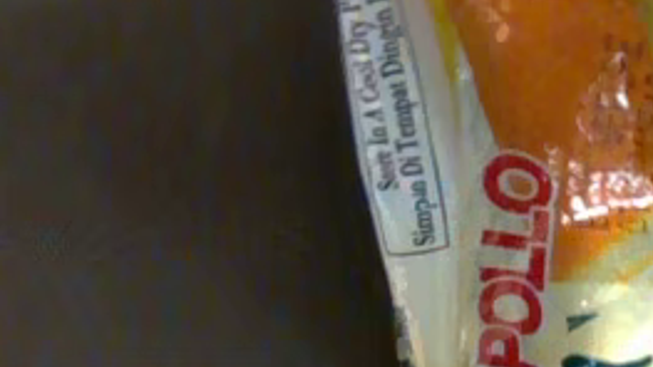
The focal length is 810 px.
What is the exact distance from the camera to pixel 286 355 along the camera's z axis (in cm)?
8.9

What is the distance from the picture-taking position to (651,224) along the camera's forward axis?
0.310ft

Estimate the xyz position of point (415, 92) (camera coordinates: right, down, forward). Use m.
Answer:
(0.009, -0.009, 0.081)

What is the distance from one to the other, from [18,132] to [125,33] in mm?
14

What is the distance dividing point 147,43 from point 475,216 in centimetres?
3.9

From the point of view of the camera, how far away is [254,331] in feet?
0.288

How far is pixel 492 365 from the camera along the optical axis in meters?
0.092

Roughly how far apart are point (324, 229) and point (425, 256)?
0.44 inches

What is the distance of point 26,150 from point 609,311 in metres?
0.067

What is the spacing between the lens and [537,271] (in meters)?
0.092

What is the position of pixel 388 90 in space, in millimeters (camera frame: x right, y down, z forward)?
(6, -9, 80)

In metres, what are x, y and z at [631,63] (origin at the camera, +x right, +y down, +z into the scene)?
(0.036, -0.014, 0.090)

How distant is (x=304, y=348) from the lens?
8.9 cm

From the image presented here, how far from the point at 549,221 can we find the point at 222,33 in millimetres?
43

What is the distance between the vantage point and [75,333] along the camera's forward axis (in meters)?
0.085

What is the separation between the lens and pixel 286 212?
3.33 inches

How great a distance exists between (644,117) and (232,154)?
0.048 metres

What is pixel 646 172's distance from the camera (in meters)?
0.093
